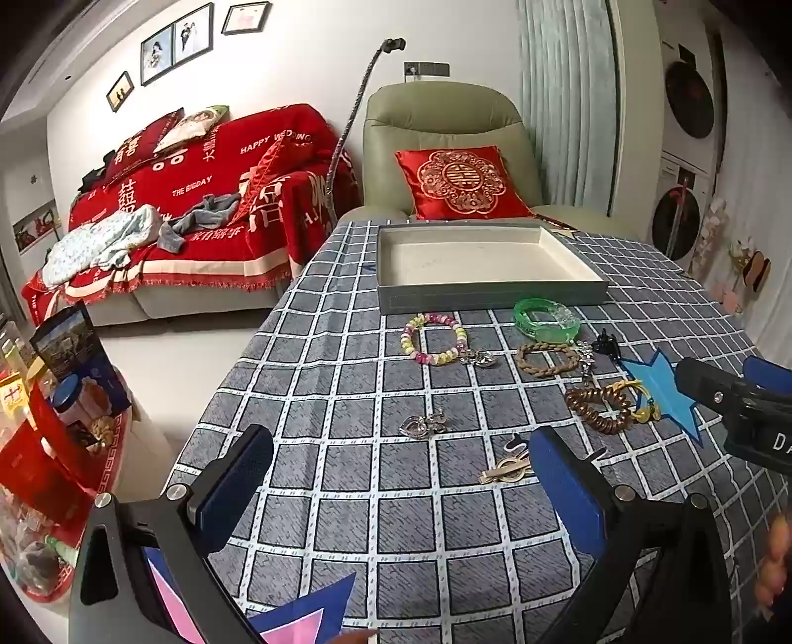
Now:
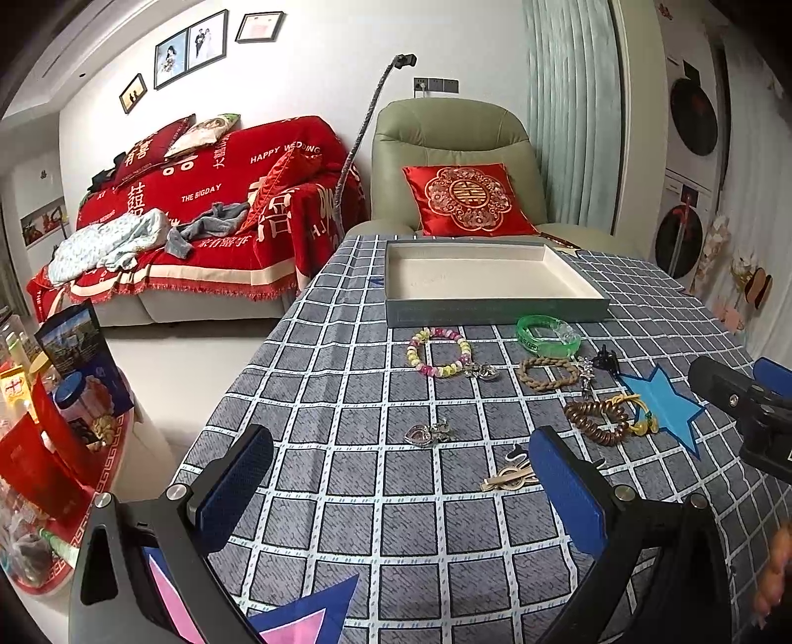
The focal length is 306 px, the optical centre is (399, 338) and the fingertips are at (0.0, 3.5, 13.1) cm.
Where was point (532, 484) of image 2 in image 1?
[532, 476]
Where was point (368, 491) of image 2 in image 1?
[363, 486]
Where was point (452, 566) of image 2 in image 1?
[451, 563]
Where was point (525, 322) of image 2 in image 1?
[522, 306]
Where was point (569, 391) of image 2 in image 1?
[569, 377]
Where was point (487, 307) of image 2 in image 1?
[483, 291]
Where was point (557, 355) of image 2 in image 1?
[556, 340]
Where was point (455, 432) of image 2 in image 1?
[452, 422]
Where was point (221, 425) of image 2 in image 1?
[213, 422]
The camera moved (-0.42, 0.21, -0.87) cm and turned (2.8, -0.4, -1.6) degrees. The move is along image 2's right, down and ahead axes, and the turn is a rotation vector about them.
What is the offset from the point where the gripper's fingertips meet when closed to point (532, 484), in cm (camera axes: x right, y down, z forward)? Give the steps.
Same point in image 1: (532, 476)
Lens distortion: too large to triangulate
Estimated depth ≈ 18.1 cm
Right of the camera ≈ 9.3 cm
Down from the camera ≈ 10.2 cm
Offset = (right, down, depth) − fingertips = (9.3, 10.2, 18.1) − (0.0, 3.5, 13.1) = (9.3, 6.7, 5.0) cm
Between the fingers? no
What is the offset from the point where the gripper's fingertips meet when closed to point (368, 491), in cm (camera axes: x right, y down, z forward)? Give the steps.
Same point in image 1: (363, 486)
Lens distortion: too large to triangulate
Estimated depth ≈ 18.7 cm
Right of the camera ≈ -2.1 cm
Down from the camera ≈ 10.3 cm
Offset = (right, down, depth) − fingertips = (-2.1, 10.3, 18.7) − (0.0, 3.5, 13.1) = (-2.1, 6.8, 5.6) cm
Between the fingers? no
